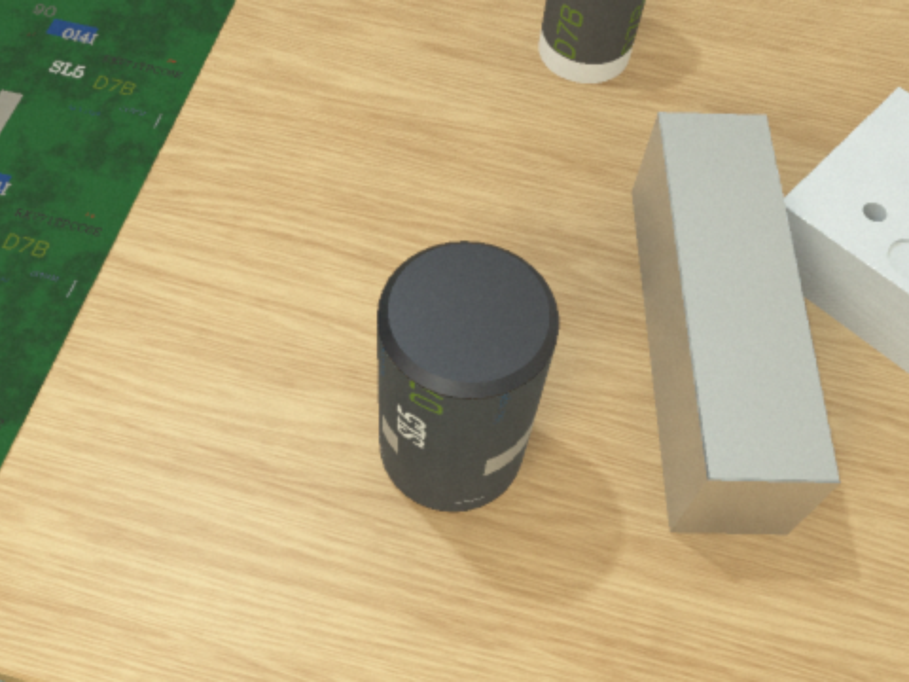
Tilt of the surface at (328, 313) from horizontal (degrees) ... 0
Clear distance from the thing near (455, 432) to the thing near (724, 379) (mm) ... 64
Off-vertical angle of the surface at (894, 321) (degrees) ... 0
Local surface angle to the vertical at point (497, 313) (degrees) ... 90
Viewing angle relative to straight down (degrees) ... 30
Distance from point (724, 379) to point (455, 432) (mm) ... 121
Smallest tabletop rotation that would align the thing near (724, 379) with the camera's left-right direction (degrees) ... 90
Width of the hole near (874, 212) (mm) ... 12
